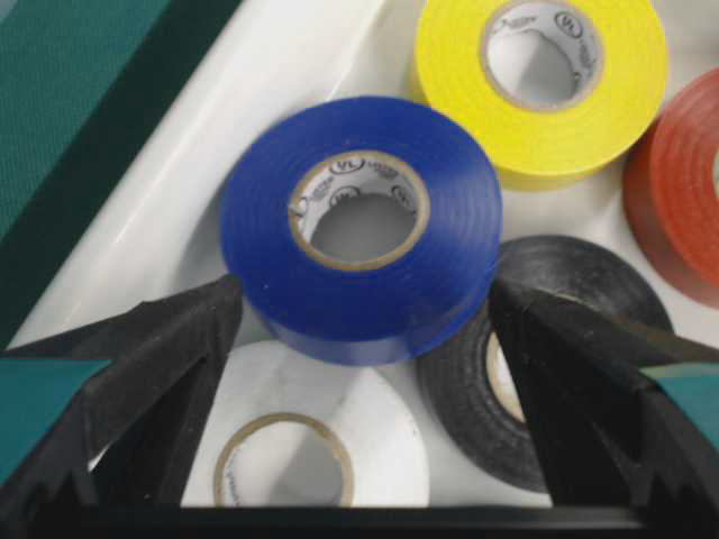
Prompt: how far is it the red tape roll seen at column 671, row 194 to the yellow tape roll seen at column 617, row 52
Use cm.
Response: 4.4

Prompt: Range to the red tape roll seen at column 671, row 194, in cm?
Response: 20.2

